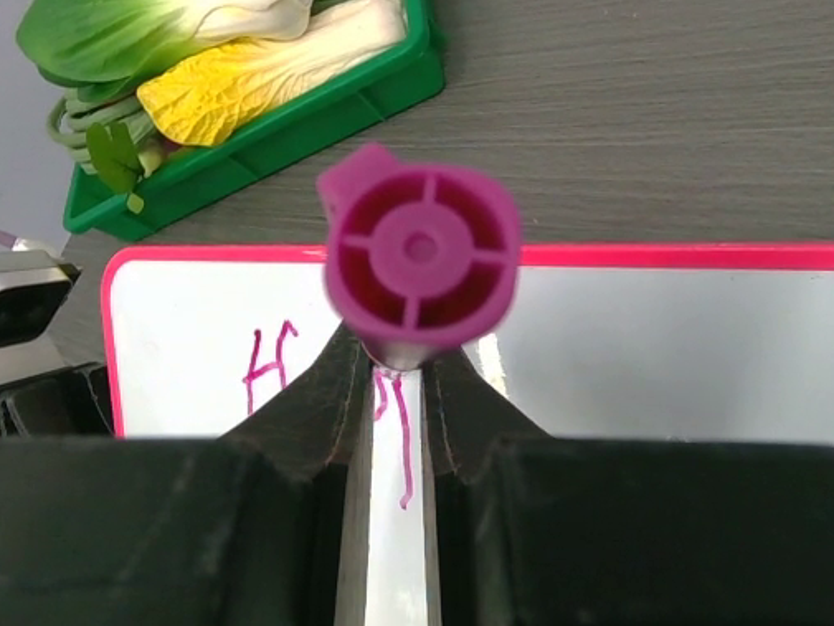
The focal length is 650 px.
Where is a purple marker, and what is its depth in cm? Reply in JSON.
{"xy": [425, 237], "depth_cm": 5.6}
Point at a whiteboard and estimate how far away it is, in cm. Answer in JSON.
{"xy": [768, 344], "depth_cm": 14.6}
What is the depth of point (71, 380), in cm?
30.2
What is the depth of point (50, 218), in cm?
71.9
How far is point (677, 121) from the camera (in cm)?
36.9
